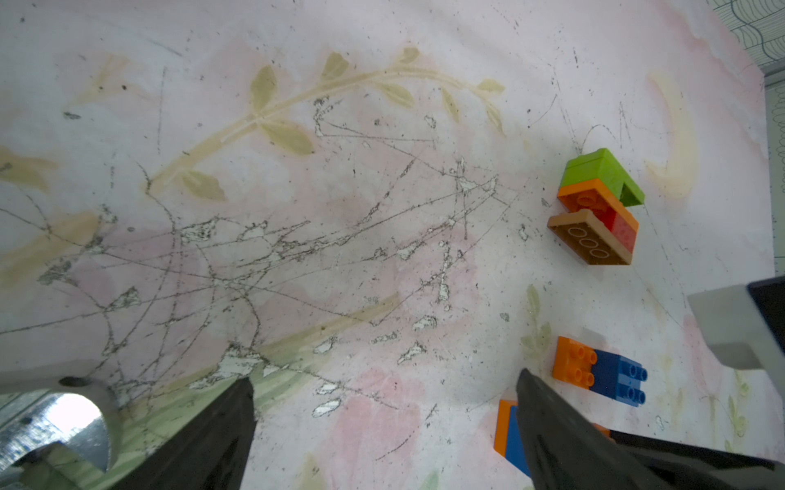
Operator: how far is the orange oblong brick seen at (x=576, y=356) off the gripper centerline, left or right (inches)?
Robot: right: 6
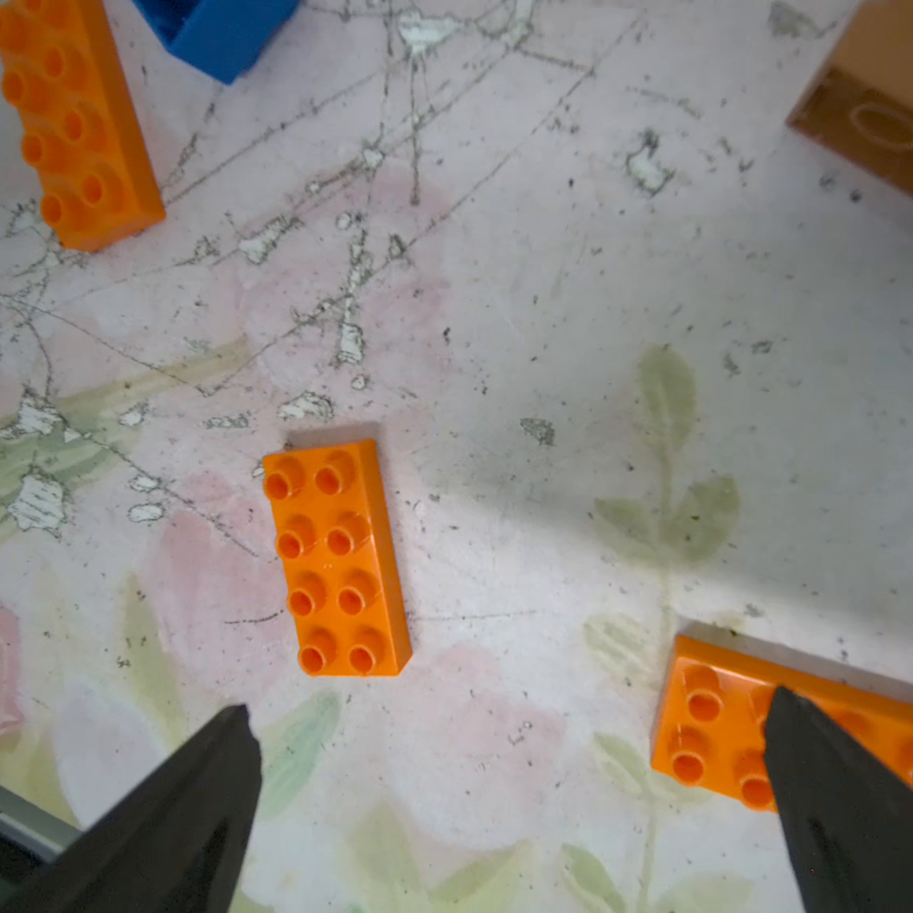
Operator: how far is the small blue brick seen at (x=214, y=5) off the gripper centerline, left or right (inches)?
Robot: left: 3
